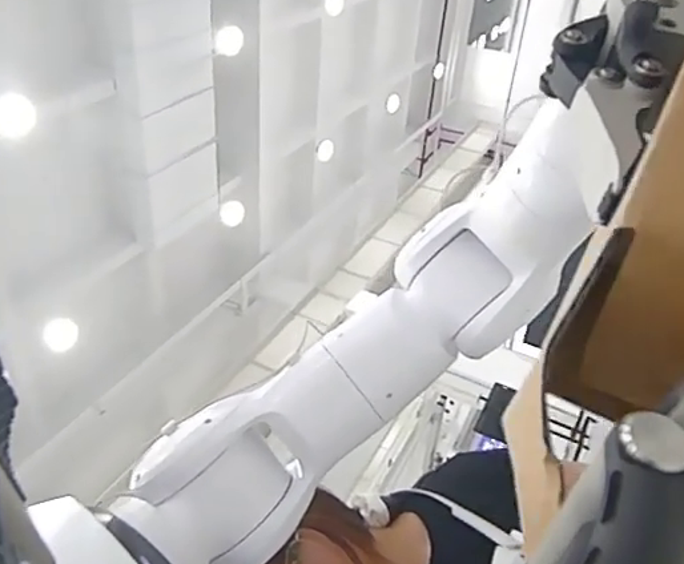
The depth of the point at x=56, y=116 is 4142 millimetres.
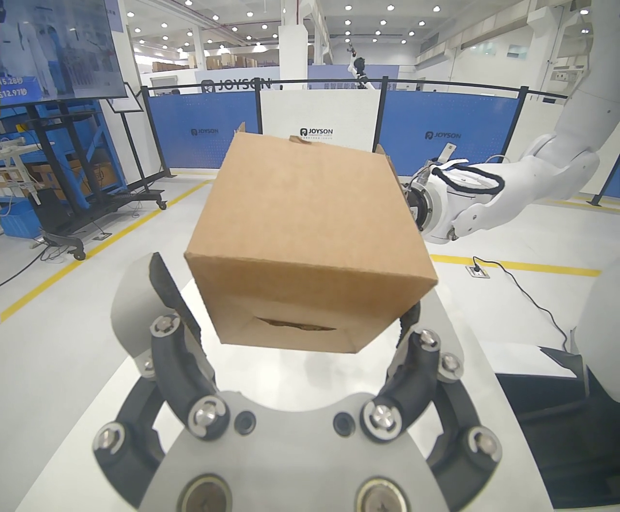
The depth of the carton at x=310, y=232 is 87 millimetres.
